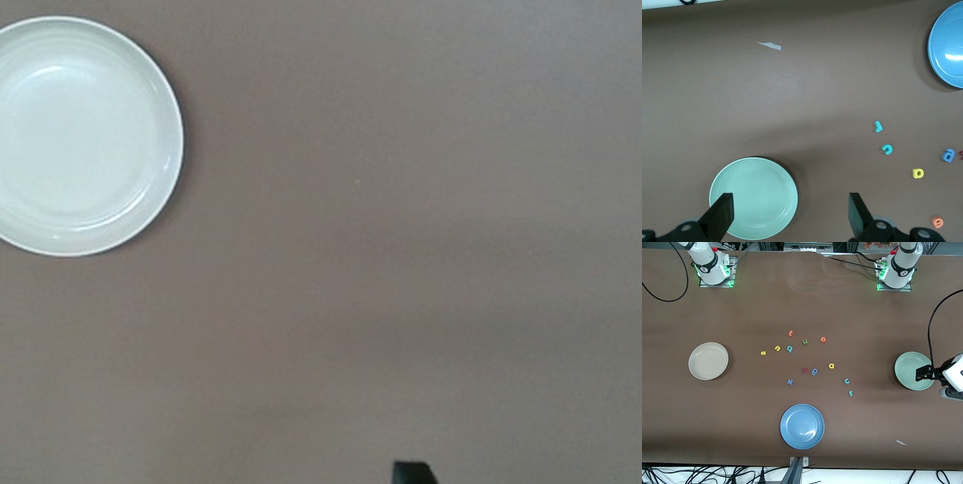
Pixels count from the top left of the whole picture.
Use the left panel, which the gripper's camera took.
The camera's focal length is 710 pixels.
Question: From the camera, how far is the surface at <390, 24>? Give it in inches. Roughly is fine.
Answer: It's about 24 in away.

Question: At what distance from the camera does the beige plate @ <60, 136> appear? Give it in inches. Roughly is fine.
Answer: That's 23 in.

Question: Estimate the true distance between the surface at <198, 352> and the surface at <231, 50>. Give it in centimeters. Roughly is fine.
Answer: Close to 28 cm.

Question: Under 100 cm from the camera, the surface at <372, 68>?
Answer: Yep

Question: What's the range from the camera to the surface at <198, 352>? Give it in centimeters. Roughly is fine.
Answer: Approximately 66 cm.

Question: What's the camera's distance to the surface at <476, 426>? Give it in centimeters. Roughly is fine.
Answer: About 74 cm from the camera.

